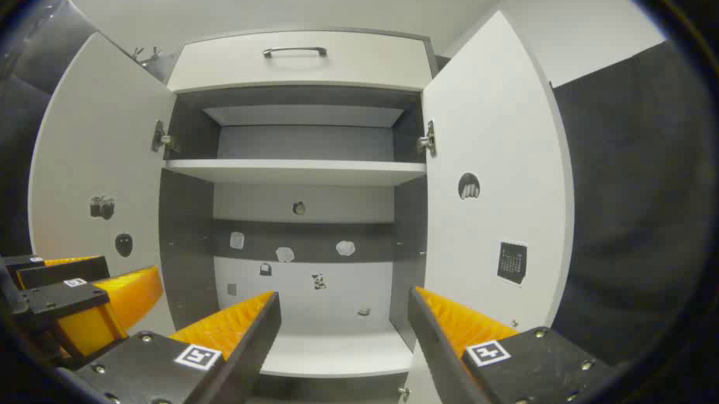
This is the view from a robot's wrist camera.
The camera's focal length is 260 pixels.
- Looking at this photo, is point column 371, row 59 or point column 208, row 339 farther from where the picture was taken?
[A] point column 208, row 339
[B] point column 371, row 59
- B
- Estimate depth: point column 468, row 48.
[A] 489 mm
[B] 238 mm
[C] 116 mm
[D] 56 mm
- B
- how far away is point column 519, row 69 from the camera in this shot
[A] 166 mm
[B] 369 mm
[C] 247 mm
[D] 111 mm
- A
